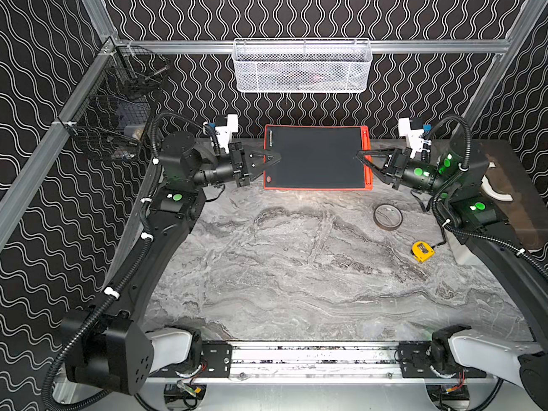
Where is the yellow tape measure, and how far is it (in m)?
(423, 252), 0.914 m
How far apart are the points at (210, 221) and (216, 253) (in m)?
0.116
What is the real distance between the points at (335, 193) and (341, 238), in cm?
17.1
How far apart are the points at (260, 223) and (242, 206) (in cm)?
9.2
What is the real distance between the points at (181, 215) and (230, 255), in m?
0.436
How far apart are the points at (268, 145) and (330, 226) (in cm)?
44.2
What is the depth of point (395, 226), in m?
0.976
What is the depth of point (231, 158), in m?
0.589
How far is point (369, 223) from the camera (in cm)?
99.9
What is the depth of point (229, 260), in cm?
92.4
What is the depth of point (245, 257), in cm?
92.8
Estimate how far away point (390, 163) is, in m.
0.614
